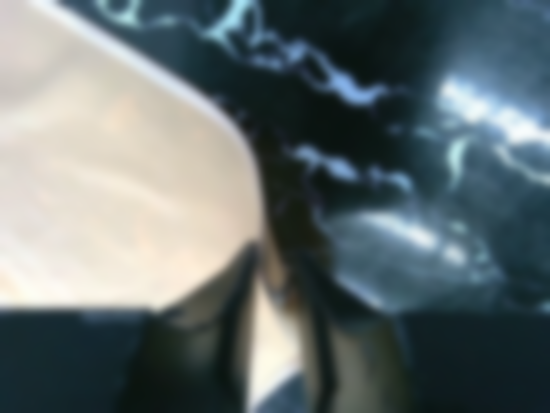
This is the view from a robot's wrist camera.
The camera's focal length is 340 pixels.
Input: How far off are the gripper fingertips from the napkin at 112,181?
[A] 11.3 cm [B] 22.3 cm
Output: [A]
